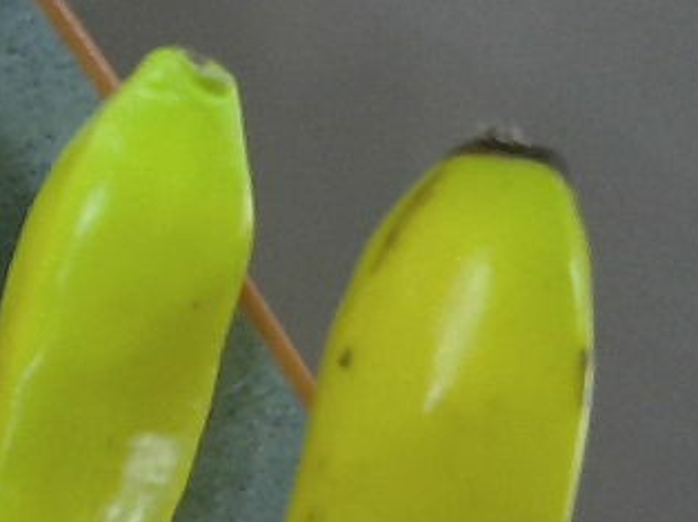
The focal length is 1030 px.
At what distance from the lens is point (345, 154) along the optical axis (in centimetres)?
25.6

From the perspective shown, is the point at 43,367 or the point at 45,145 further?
the point at 45,145

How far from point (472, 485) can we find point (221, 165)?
5.8cm

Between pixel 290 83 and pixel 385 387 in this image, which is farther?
pixel 290 83

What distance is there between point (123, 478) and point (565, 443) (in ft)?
0.207

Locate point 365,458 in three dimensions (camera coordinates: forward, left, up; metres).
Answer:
(0.126, -0.002, -0.024)

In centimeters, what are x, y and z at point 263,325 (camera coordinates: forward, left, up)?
(19.5, 1.6, -1.2)

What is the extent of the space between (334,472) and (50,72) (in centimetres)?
8.1

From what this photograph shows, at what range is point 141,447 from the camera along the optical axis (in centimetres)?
14.9

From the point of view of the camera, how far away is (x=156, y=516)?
0.153 m

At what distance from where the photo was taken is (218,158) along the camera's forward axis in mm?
149

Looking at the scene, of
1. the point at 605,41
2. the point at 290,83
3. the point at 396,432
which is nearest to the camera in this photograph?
the point at 396,432

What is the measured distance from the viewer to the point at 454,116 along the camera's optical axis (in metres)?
0.269

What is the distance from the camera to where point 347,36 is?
0.834ft

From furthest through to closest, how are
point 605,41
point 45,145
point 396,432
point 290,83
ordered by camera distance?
point 605,41 → point 290,83 → point 45,145 → point 396,432

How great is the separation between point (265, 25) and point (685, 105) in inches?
5.17

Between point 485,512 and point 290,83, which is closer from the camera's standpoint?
point 485,512

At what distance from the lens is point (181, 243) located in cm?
14.7

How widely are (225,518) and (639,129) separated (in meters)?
0.168

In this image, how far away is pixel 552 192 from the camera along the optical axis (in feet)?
0.480

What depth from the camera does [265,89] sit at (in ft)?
0.805

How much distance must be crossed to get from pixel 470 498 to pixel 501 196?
41mm

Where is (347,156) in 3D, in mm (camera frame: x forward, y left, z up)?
(256, 0, 26)
